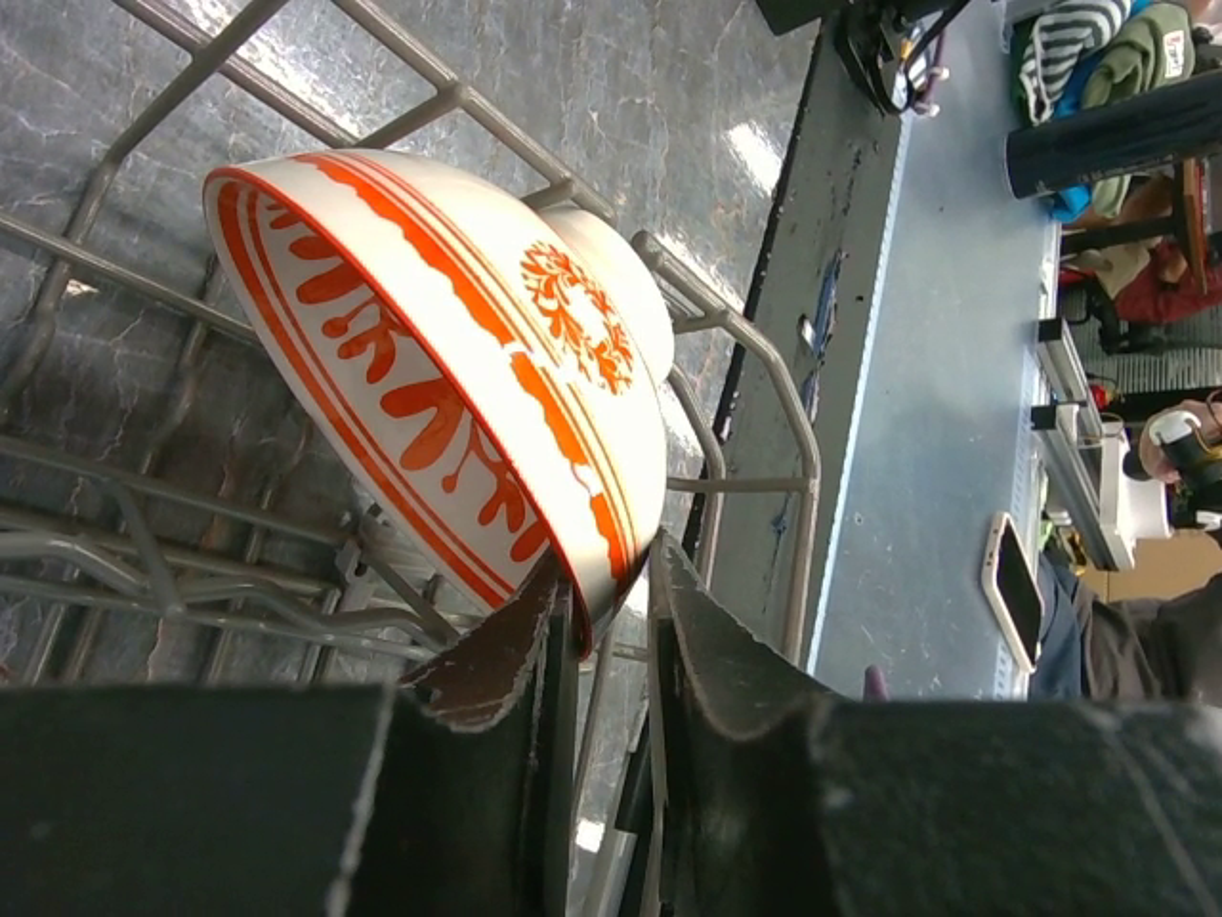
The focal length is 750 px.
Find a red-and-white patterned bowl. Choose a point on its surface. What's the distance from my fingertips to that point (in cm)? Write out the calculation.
Where the fingertips would meet: at (613, 555), depth ≈ 14.9 cm
Red-and-white patterned bowl: at (449, 375), depth ≈ 10.3 cm
Ahead = object depth - fingertip depth = 10.3 - 14.9 = -4.6 cm
Right of the fingertips ≈ -2.2 cm
Down from the fingertips ≈ -3.0 cm
Straight-line distance = √(ahead² + right² + down²) = √((-4.6)² + (-2.2)² + (-3.0)²) = 5.9 cm
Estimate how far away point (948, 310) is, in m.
0.608
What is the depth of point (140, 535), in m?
0.171
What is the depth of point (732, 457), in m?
0.361
